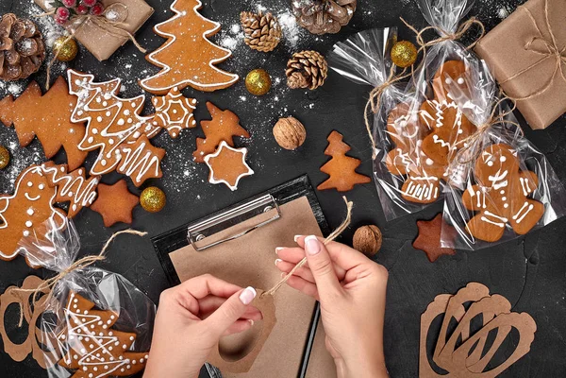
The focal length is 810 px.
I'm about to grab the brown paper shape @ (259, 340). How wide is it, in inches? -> 1.9 inches
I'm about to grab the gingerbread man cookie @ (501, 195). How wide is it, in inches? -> 3.4 inches
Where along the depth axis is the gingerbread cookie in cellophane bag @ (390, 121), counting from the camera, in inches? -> 35.1 inches
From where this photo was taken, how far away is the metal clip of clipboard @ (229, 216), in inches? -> 35.7 inches
